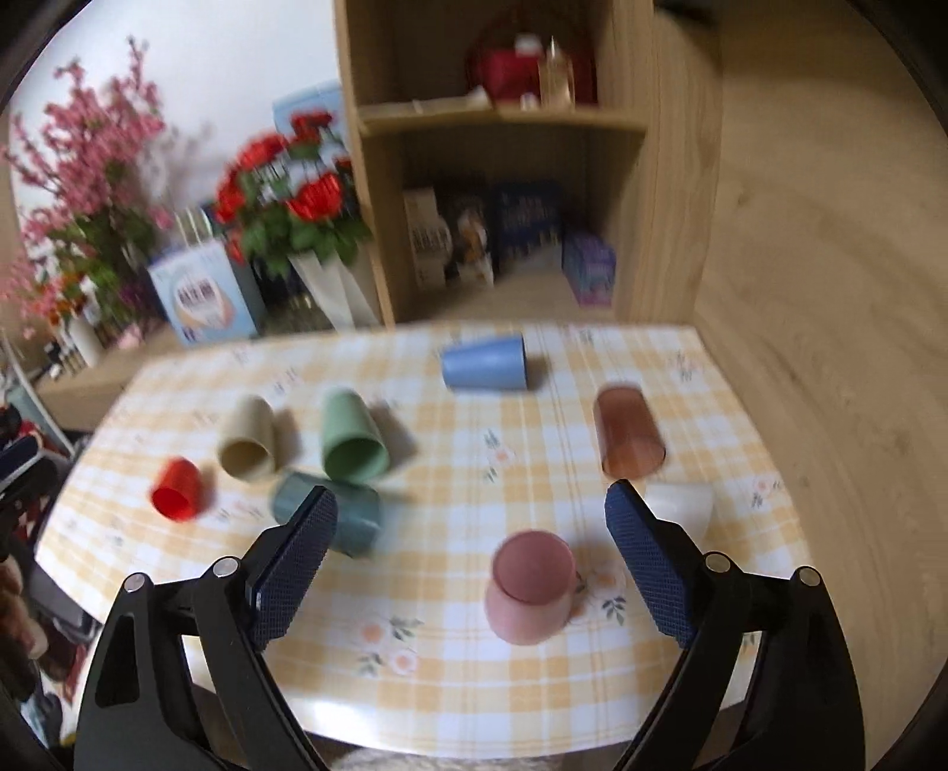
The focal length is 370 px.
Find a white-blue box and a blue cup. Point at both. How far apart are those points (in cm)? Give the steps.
White-blue box: pixel (212, 300), depth ≈ 66.7 cm
Blue cup: pixel (489, 365), depth ≈ 44.6 cm
Gap in the image plane ≈ 63.2 cm
Depth gap = 66.7 - 44.6 = 22.1 cm
Straight-line distance = √(gap in the image plane² + depth gap²) = √(63.2² + 22.1²) = 67.0 cm
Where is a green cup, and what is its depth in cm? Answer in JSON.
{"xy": [354, 448], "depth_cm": 41.4}
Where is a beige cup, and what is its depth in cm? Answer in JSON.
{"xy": [252, 456], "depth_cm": 40.9}
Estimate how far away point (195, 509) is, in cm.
34.7
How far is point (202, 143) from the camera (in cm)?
63.1
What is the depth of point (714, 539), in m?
0.291
